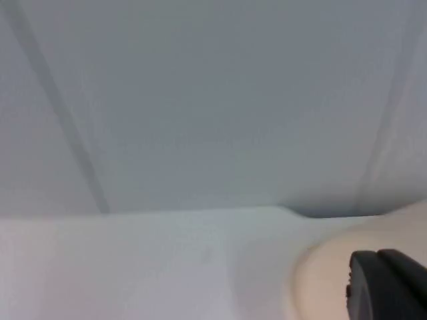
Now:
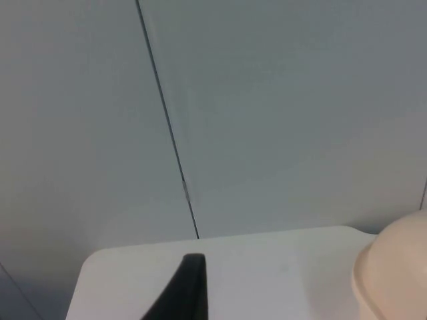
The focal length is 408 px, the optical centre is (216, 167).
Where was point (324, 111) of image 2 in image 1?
[243, 77]
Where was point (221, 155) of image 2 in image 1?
[111, 126]
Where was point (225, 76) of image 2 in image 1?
[106, 20]
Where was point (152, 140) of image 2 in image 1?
[8, 104]
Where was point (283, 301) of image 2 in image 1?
[186, 303]
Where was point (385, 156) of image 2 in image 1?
[314, 133]
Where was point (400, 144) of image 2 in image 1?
[331, 120]
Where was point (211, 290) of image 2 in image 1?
[101, 289]
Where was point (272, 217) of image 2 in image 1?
[181, 198]
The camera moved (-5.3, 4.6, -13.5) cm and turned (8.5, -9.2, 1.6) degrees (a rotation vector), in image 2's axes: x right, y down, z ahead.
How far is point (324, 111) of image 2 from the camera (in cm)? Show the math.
Match in image 1: (243, 77)
Lens distortion: small
With the camera's turn undone = (243, 77) rotated by (-8.5, 9.2, -1.6) degrees = (307, 136)
Shift in y = 136 - 111 = 25 px
Pixels from centre = 136 - 167 = -31 px
Depth = (focal length * move down - pixels from centre * move ahead) / shift = (408 * 4.6 - (-31) * (-13.5)) / 25 = (1876.8 - 418.5) / 25 = 1458.3 / 25 = 58.3 cm
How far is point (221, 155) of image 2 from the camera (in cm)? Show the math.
Match in image 1: (111, 126)
Lens distortion: small
With the camera's turn undone = (111, 126) rotated by (-8.5, 9.2, -1.6) degrees = (179, 189)
Shift in x = 179 - 221 = -42 px
Pixels from centre = 179 - 216 = -37 px
Depth = (focal length * move right - pixels from centre * move ahead) / shift = (408 * (-5.3) - (-37) * (-13.5)) / (-42) = (-2162.4 - 499.5) / (-42) = -2661.9 / (-42) = 63.4 cm
